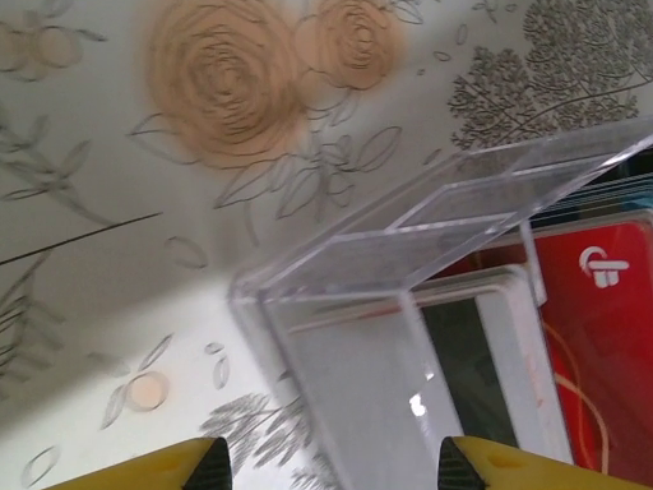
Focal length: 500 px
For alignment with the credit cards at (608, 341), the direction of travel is right.
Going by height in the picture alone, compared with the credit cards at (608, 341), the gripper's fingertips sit lower.
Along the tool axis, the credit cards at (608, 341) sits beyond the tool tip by 1 inch.
